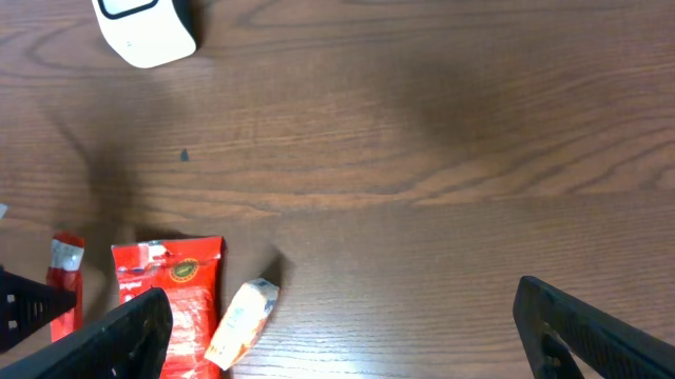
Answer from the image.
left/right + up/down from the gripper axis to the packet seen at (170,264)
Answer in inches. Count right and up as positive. (-7, -6)
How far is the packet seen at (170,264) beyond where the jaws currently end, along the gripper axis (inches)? 8
